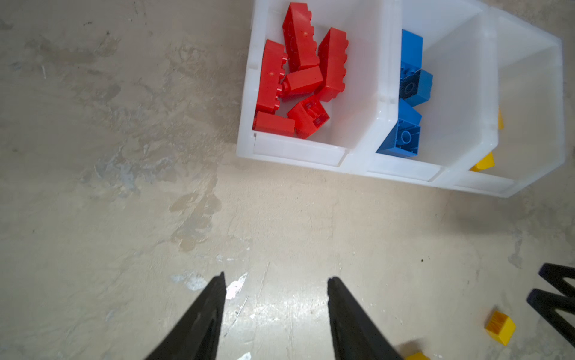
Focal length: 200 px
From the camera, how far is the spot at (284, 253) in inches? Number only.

8.7

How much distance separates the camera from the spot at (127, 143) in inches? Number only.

7.5

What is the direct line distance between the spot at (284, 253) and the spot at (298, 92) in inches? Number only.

6.4

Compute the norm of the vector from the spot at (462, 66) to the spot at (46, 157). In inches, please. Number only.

16.5

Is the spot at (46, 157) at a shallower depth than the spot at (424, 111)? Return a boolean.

True

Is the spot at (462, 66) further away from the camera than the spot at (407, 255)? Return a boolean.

False

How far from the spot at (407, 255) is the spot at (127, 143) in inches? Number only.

13.4

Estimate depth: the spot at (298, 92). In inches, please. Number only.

8.3

